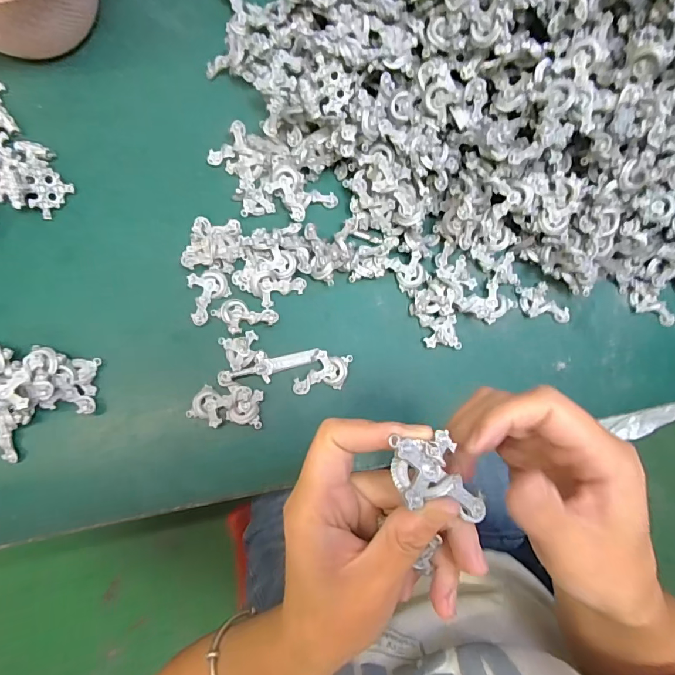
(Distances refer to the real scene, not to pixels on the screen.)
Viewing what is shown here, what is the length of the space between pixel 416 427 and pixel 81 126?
0.38 meters

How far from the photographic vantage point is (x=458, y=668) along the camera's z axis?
23.5 cm

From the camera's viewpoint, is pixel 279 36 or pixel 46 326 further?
pixel 279 36

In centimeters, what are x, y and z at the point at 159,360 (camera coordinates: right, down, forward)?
(-14.4, 2.1, 35.2)

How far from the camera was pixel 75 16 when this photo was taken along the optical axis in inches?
14.06

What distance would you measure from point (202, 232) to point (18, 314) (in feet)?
0.51

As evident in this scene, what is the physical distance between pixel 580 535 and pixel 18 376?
34.6cm

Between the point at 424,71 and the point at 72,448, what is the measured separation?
385 mm

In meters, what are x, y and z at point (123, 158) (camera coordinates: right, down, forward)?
(-0.177, -0.145, 0.372)

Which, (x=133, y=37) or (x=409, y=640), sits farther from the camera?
(x=133, y=37)

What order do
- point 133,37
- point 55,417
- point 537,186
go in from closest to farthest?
point 55,417 → point 537,186 → point 133,37

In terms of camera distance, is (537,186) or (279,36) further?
(279,36)

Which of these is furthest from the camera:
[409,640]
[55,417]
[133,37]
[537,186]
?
[133,37]

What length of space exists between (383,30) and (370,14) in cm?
1.4

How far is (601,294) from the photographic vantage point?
39.9cm

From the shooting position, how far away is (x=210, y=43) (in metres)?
0.40

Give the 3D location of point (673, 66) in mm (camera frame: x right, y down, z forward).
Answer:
(237, -189, 337)

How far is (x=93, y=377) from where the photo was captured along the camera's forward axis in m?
0.33

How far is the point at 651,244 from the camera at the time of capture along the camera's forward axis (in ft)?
1.30

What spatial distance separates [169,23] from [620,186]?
396mm

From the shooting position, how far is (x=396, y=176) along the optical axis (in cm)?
36.1

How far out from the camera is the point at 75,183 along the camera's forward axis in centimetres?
36.1

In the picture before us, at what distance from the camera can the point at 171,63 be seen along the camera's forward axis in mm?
393
